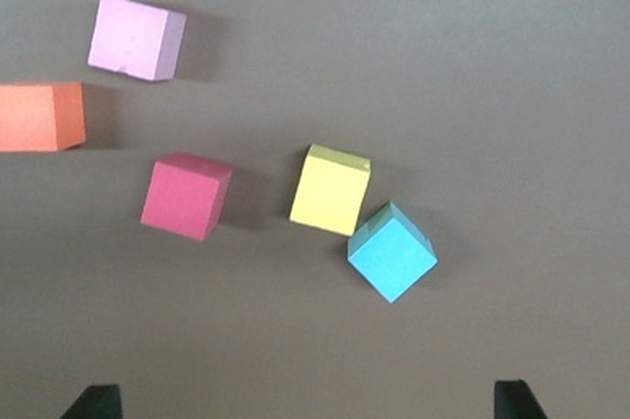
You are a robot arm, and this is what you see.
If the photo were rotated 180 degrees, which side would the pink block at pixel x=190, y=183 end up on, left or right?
Right.
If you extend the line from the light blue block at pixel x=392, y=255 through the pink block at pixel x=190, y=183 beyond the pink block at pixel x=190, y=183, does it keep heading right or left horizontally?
Left.
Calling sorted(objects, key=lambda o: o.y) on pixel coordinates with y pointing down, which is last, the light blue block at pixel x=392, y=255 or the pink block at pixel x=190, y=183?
The light blue block.
